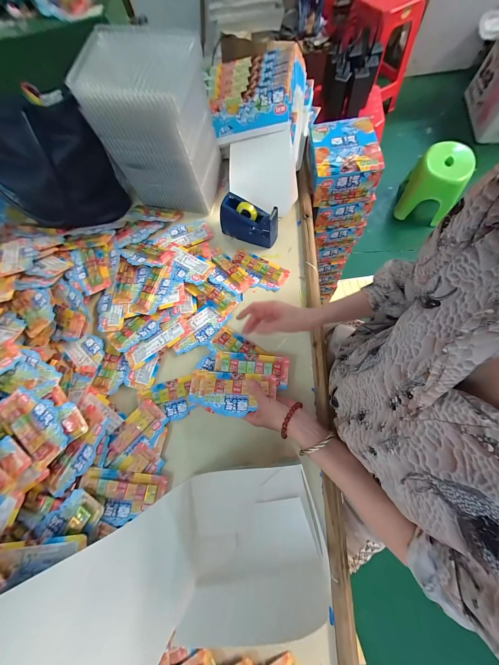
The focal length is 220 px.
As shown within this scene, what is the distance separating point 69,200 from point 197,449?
25.67 inches

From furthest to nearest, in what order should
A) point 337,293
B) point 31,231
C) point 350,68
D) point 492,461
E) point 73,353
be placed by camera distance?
point 337,293
point 350,68
point 31,231
point 73,353
point 492,461

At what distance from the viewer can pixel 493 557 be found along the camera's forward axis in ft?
0.501

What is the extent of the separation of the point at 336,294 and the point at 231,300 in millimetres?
882

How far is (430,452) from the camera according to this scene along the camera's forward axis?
19.0cm

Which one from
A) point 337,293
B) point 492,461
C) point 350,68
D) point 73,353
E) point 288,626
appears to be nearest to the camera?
point 492,461

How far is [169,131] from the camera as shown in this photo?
412mm

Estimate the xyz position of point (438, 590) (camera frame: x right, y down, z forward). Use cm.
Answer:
(19.4, 26.4, 22.9)

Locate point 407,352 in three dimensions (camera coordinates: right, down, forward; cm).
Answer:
(16.4, 2.1, 23.2)

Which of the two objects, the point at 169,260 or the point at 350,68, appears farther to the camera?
the point at 350,68

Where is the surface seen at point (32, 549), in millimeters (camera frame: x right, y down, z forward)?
(-327, 328, 338)

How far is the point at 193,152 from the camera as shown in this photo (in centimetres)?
59.2

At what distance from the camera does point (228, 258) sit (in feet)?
1.823

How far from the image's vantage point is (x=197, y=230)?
579 mm

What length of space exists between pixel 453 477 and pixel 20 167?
84.9 cm

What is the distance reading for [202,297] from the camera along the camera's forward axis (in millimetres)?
512

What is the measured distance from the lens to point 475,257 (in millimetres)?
193

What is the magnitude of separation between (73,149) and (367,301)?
2.203 feet

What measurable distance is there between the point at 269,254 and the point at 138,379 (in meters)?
0.413

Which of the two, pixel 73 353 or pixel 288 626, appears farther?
pixel 73 353

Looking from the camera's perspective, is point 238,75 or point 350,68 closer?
point 238,75

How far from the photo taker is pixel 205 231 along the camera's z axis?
57.3 centimetres

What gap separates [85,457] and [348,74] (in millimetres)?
1336
